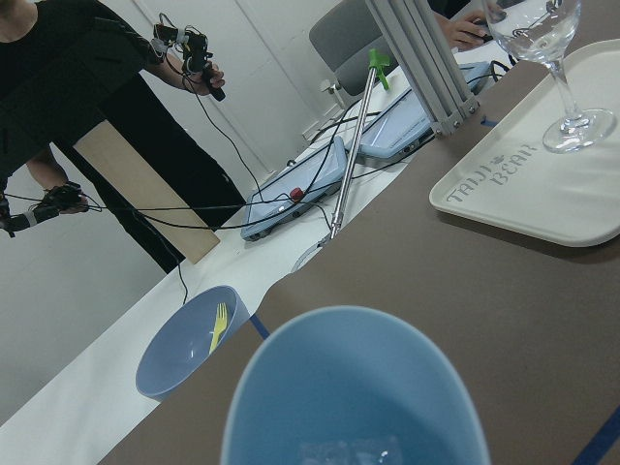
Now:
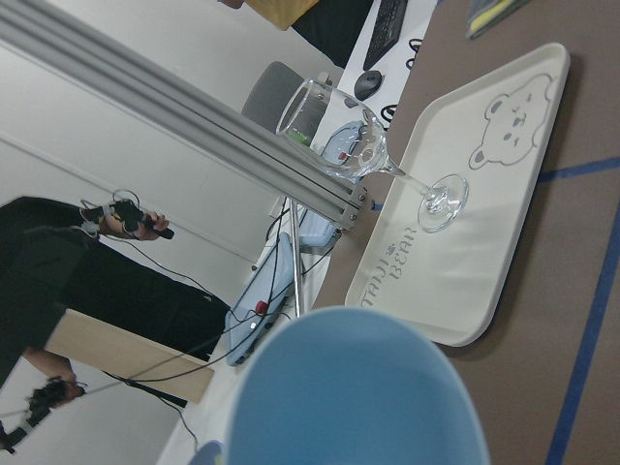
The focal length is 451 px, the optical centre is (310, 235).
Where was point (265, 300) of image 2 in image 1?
[303, 189]
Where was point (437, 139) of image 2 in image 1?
[585, 77]
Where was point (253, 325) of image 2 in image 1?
[281, 208]
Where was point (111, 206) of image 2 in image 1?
[187, 34]
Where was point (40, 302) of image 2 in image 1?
[85, 95]
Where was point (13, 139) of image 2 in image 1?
out of view
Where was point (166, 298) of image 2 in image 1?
[188, 159]
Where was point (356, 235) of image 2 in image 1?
[454, 143]
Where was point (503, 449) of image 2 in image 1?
[602, 337]
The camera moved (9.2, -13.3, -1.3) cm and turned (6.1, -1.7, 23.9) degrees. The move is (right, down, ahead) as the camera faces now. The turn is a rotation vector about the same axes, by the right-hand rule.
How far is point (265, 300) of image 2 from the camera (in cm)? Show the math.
Match in image 1: (303, 189)
Lens distortion: small
Corrected for the turn = (303, 189) rotated by (-6.1, 1.7, -23.9) degrees = (308, 240)
Disparity in y = 240 - 300 = -60 px
Pixels from centre = 240 - 235 = 5 px
Depth = (focal length · move down - pixels from centre · move ahead) / disparity = (451 · (-13.3) - 5 · (-1.3)) / (-60) = (-5998.3 - (-6.5)) / (-60) = -5991.8 / (-60) = 99.9 cm
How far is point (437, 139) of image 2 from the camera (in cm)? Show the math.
Match in image 1: (585, 77)
Lens distortion: small
Corrected for the turn = (585, 77) rotated by (-6.1, 1.7, -23.9) degrees = (515, 29)
Disparity in y = 29 - 139 = -110 px
Pixels from centre = 29 - 235 = -206 px
Depth = (focal length · move down - pixels from centre · move ahead) / disparity = (451 · (-13.3) - (-206) · (-1.3)) / (-110) = (-5998.3 - 267.8) / (-110) = -6266.1 / (-110) = 57.0 cm
